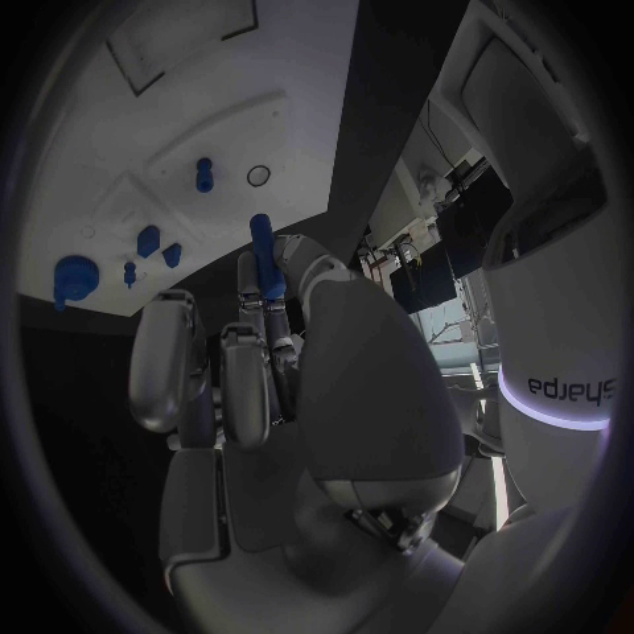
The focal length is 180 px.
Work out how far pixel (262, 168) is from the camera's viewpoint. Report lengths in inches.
5.4
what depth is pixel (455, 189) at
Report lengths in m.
0.720
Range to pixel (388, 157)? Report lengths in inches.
7.2
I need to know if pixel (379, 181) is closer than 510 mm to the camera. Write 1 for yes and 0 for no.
1
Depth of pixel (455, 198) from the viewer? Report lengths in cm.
80.5
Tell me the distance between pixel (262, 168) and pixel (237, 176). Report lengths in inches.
0.9
